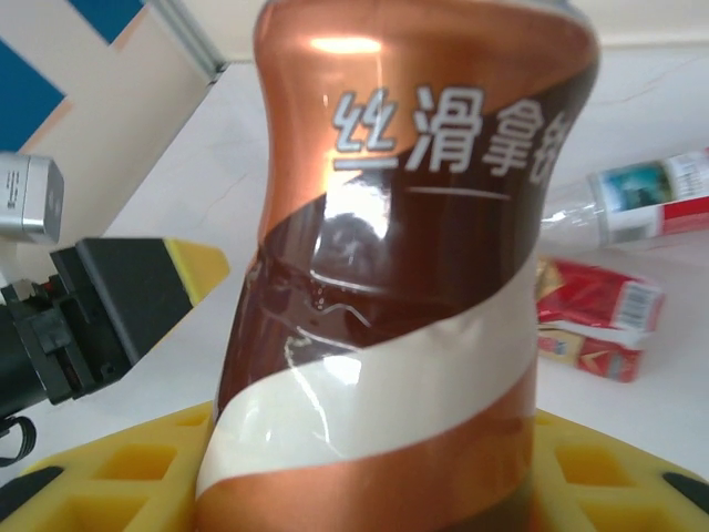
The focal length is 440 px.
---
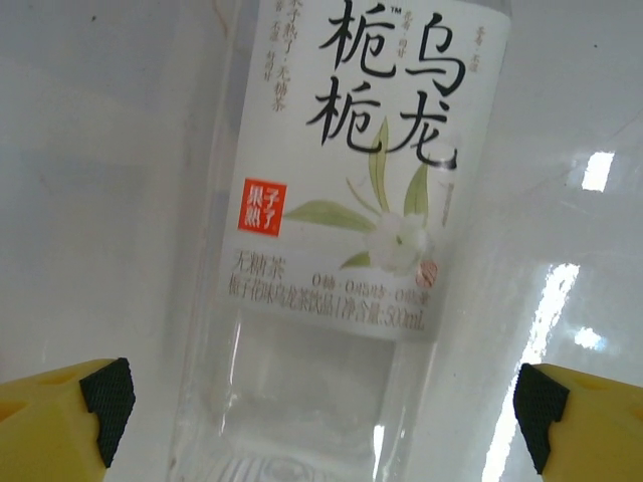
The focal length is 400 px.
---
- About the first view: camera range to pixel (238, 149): 0.629 m
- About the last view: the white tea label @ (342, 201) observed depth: 0.092 m
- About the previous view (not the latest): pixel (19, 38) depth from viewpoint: 0.586 m
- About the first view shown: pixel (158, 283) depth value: 0.198 m
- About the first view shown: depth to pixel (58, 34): 0.621 m
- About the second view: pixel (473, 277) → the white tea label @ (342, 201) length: 0.072 m
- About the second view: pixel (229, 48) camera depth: 0.142 m
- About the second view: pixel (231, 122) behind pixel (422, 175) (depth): 0.053 m
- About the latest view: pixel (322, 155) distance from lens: 0.092 m
